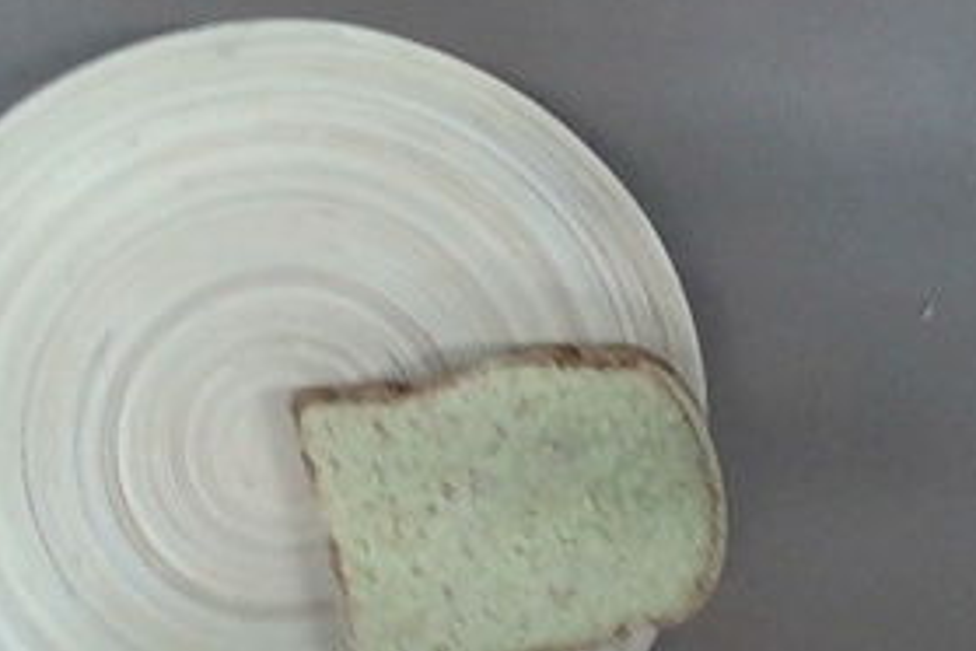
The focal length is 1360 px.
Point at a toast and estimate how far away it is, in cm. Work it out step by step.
Pixel: (512, 519)
Endpoints: (330, 550), (715, 459)
Size in pixels = √((715 − 330)² + (550 − 459)²) = 396 px
Real size ≈ 14.1 cm
Distance = focal length × real size ÷ size in pixels = 1360 × 14.1 ÷ 396 = 48.4 cm
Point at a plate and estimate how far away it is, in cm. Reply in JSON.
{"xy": [75, 442], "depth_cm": 48.0}
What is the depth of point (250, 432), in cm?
49.1
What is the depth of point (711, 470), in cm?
48.6
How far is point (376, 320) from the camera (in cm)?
49.0
